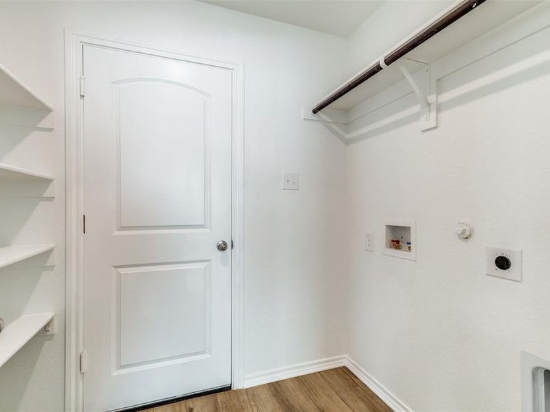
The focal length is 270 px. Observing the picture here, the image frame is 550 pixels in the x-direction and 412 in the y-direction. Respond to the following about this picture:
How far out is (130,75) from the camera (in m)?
1.54

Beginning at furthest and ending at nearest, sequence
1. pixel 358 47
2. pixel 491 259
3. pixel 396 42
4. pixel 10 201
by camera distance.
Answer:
pixel 358 47 → pixel 396 42 → pixel 10 201 → pixel 491 259

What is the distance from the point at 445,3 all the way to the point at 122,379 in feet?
8.51

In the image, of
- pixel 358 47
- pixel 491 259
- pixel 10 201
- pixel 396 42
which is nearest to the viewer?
pixel 491 259

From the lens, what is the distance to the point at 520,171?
1015mm

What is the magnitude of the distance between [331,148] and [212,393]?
179 cm

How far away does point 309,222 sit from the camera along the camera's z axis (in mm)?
1909

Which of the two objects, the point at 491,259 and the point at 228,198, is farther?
the point at 228,198

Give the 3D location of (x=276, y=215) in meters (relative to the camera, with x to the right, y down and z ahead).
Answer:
(0.01, 0.07, 1.83)

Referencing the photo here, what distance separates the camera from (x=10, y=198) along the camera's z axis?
1.35m

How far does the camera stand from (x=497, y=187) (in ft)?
3.56

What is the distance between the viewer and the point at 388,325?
5.35 feet

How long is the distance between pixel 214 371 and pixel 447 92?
2018 mm

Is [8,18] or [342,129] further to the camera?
[342,129]

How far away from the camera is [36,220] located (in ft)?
4.55

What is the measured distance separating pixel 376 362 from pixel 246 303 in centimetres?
90

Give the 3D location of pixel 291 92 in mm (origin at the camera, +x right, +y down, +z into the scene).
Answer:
(116, -787, 1880)

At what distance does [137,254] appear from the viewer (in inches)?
61.2

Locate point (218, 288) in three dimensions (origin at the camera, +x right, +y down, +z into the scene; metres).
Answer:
(-0.35, 0.52, 1.71)

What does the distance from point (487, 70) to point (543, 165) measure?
1.49ft

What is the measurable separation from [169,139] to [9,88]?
69 cm

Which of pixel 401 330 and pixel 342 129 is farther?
pixel 342 129

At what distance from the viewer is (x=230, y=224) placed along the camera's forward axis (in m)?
1.74
